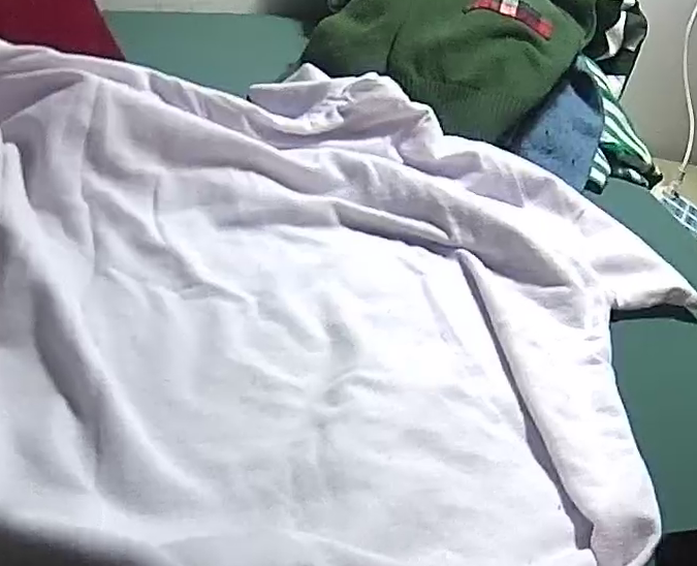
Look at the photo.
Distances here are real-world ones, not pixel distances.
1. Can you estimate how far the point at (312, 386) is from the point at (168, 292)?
8.9 cm
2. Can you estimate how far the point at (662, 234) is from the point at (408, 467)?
43.2 cm
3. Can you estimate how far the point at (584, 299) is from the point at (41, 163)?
32.9 cm
